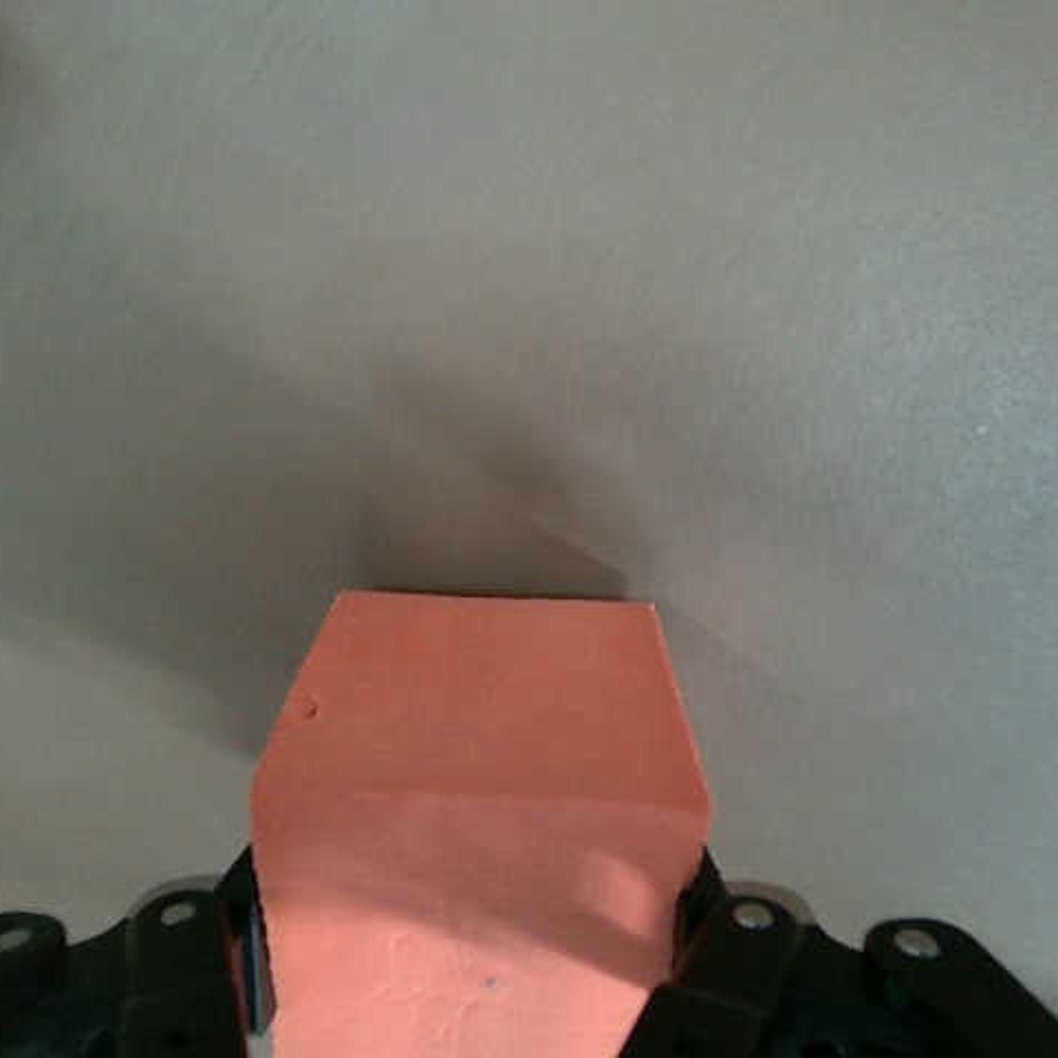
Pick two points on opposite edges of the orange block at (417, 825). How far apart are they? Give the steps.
Real size ≈ 5.9 cm
Opposite edges: (254, 825), (708, 825)
Size in the image = 708 − 254 = 454 px
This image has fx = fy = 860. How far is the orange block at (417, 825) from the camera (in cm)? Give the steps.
Distance = focal length × real size ÷ size in the image = 860 × 5.9 ÷ 454 = 11.2 cm
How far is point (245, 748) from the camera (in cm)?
19.2
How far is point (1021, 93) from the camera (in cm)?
13.6
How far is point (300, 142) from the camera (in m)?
0.14
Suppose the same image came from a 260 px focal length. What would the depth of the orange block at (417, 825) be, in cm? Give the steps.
Distance = focal length × real size ÷ size in the image = 260 × 5.9 ÷ 454 = 3.4 cm
